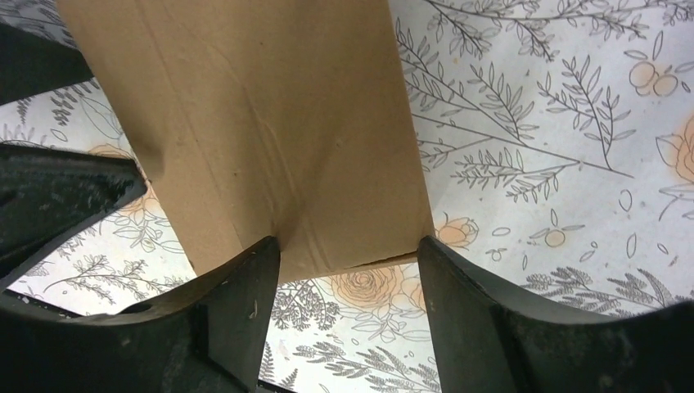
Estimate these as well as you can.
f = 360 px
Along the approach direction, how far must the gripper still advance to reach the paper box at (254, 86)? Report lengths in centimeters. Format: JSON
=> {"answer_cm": 3.2}
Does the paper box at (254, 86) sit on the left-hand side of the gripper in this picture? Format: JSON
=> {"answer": true}
